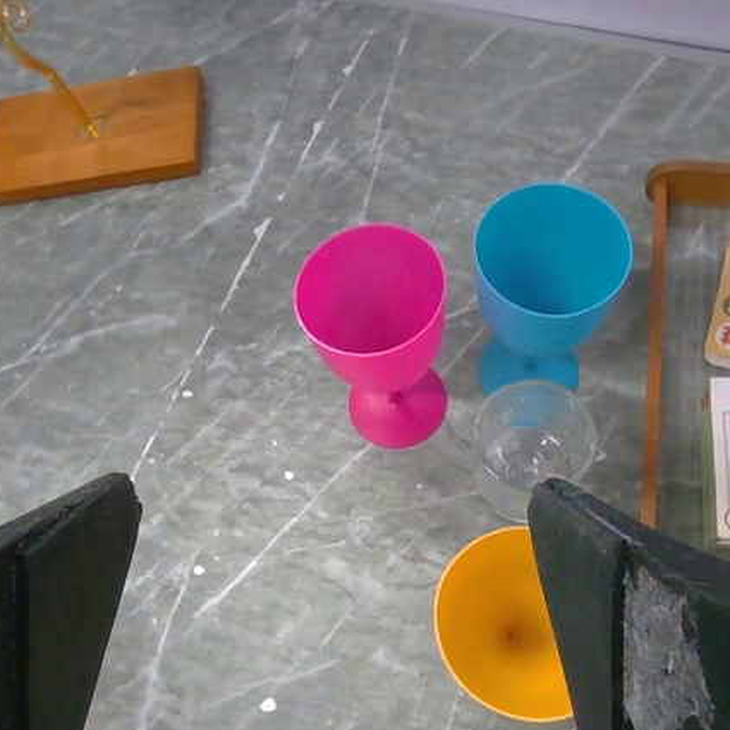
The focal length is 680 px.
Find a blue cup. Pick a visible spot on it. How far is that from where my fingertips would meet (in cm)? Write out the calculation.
Where the fingertips would meet: at (344, 483), depth ≈ 14.9 cm
Blue cup: at (553, 244), depth ≈ 40.8 cm
Forward = object depth - fingertip depth = 40.8 - 14.9 = 25.9 cm
Right of the fingertips ≈ 12.2 cm
Down from the fingertips ≈ -11.5 cm
Distance = √(forward² + right² + down²) = √(25.9² + 12.2² + (-11.5)²) = 30.9 cm
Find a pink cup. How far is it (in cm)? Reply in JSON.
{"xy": [373, 284], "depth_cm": 41.2}
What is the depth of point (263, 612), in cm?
47.4
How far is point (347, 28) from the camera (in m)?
0.672
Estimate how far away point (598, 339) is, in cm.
51.4
